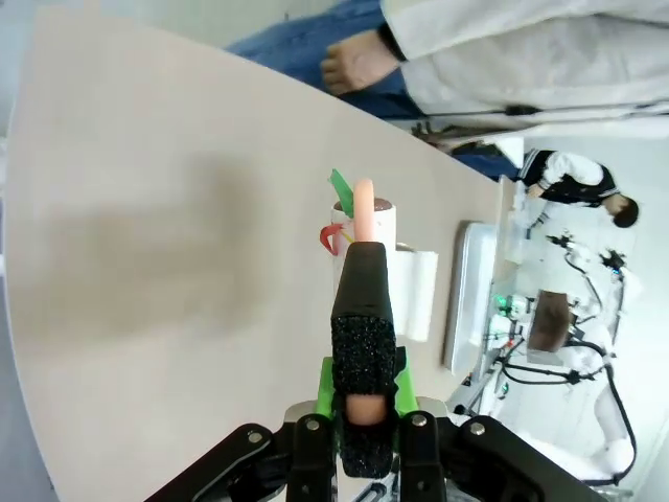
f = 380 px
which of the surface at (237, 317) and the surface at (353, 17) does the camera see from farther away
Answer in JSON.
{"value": "surface at (353, 17)"}
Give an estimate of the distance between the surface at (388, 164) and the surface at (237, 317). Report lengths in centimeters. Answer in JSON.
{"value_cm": 29.3}
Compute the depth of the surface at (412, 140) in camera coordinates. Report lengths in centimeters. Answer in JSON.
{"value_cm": 54.4}
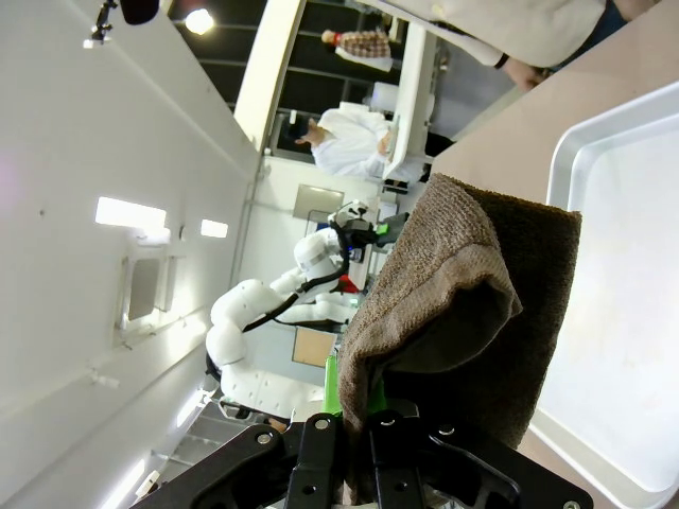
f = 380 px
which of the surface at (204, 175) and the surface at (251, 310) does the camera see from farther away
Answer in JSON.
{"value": "surface at (204, 175)"}
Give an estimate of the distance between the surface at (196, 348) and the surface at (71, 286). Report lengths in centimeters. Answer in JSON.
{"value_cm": 271.7}
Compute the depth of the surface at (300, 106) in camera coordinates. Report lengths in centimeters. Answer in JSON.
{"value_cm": 623.6}
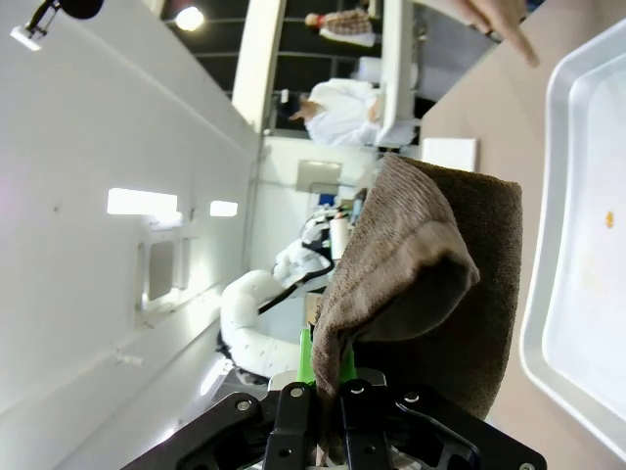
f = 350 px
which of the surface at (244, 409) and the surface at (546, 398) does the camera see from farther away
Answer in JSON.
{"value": "surface at (546, 398)"}
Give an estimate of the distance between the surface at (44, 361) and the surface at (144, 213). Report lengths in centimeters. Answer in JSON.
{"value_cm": 147.9}
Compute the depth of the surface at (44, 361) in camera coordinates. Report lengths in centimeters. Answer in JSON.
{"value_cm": 157.2}
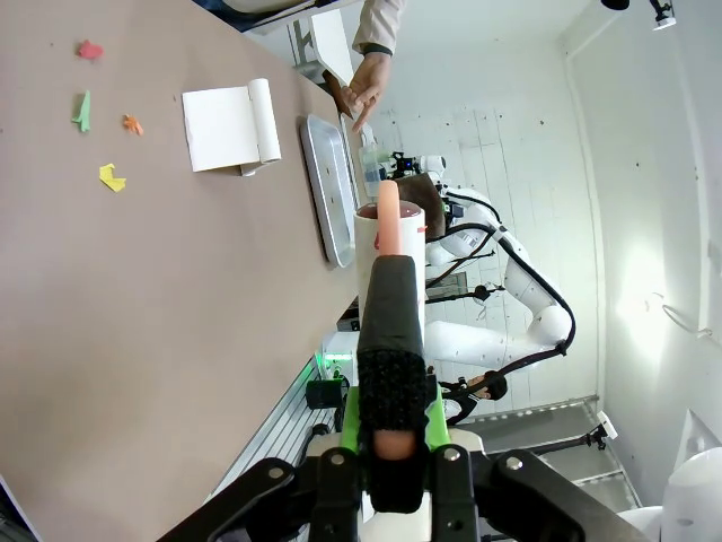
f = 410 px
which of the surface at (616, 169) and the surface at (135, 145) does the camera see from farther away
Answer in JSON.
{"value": "surface at (616, 169)"}
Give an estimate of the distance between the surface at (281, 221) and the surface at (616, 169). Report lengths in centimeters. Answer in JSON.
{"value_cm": 319.9}
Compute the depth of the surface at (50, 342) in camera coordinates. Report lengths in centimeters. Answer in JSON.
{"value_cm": 23.4}
